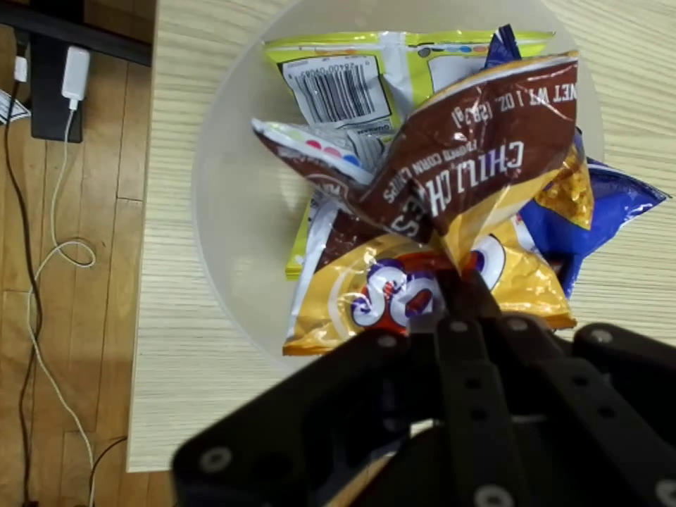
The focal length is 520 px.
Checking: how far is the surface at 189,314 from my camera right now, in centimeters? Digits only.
32.1
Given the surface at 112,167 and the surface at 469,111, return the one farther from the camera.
surface at 112,167
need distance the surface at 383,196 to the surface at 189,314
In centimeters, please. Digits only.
20.6
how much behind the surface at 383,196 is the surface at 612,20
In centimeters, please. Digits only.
17.0
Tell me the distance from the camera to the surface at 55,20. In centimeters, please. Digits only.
81.7
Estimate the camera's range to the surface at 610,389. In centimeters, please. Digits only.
9.4
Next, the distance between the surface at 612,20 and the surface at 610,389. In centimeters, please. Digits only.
31.4
